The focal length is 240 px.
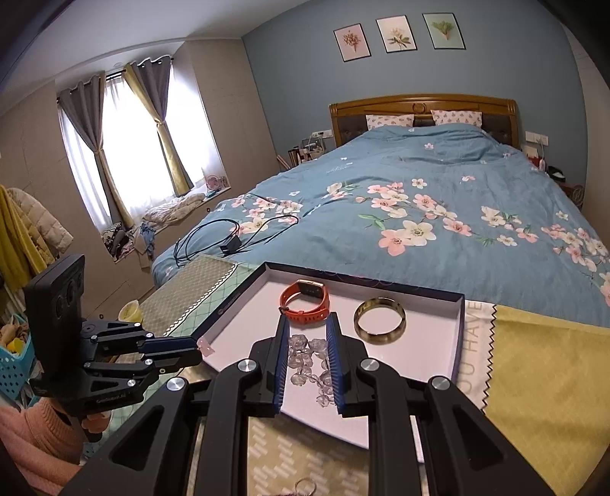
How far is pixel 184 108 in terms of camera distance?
6.357ft

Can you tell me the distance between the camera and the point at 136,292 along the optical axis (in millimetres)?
1705

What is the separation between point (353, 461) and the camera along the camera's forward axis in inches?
5.67

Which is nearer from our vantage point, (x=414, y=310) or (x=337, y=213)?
(x=414, y=310)

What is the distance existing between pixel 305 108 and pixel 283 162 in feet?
2.590

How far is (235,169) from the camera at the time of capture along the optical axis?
93.47 inches

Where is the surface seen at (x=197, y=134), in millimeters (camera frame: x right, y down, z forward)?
(-1224, -1459, 2145)

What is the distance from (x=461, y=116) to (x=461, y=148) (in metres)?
0.435

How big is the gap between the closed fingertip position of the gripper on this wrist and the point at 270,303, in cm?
21.6

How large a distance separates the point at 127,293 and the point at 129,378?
6.885 feet

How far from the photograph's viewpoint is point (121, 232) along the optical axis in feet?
5.296

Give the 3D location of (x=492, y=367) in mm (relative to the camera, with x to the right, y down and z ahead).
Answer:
(190, 105, 166)

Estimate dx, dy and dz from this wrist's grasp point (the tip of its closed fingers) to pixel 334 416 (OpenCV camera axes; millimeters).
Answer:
(25, 105, 55)

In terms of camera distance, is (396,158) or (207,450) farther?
(396,158)

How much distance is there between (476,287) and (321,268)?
1.070 feet

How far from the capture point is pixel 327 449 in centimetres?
15.9

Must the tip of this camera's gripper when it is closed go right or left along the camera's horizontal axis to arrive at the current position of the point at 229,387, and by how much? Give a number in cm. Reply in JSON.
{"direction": "left", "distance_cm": 2.6}

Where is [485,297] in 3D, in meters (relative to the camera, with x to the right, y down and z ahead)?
(0.323, 0.059, 0.328)

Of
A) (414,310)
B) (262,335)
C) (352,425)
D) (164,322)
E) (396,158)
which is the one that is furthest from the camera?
(396,158)

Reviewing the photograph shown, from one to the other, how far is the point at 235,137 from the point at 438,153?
6.882 ft

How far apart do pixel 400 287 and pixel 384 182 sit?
599 mm

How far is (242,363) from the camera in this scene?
3.12 inches

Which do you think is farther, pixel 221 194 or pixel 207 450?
pixel 221 194

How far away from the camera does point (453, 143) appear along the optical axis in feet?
3.942

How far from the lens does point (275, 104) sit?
7.627ft

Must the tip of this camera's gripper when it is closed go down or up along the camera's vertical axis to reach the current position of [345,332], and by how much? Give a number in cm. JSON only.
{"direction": "down", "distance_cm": 4.3}

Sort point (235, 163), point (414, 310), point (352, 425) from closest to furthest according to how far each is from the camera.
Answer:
1. point (352, 425)
2. point (414, 310)
3. point (235, 163)
